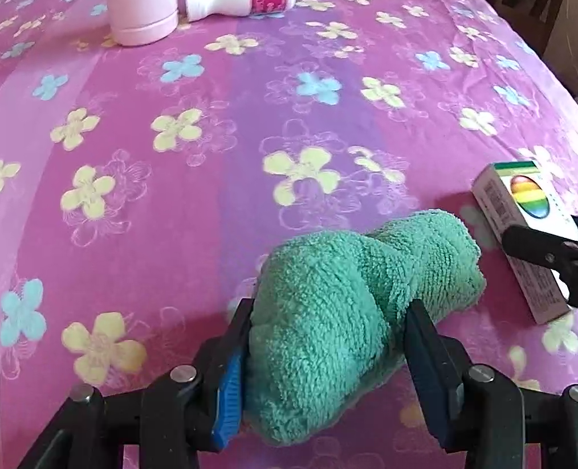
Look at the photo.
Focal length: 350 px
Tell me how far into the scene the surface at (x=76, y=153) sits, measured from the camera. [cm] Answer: 20.1
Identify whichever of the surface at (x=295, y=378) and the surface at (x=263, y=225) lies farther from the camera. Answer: surface at (x=263, y=225)
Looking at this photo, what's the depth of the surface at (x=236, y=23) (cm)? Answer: 30.1
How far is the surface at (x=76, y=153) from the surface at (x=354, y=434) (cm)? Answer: 23.2
